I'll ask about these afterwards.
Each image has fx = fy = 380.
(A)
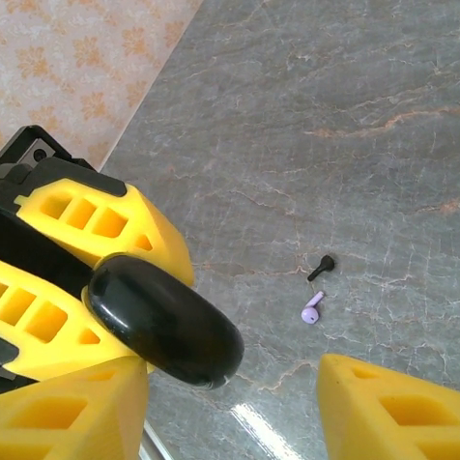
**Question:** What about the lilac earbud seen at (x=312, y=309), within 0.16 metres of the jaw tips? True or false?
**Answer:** false

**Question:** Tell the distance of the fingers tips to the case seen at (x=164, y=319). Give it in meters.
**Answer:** 0.021

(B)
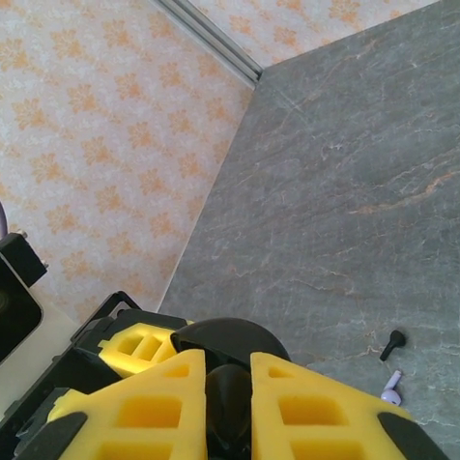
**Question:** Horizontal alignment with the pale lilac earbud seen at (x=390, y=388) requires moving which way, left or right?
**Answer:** right

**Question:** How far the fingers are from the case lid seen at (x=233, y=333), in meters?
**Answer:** 0.016

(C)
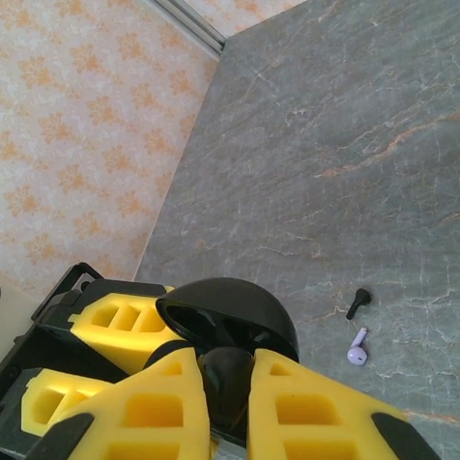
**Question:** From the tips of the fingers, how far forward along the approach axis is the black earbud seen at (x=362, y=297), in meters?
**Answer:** 0.220

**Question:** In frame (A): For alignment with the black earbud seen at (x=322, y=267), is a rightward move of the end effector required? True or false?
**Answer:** true

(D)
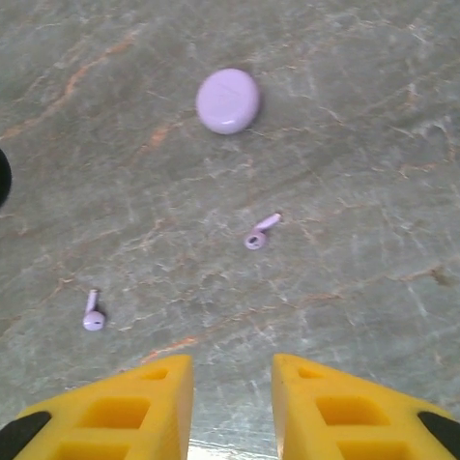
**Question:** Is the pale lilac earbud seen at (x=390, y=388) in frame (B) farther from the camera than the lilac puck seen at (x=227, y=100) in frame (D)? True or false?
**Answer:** true

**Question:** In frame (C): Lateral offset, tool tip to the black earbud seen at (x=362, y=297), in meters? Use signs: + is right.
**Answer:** 0.123

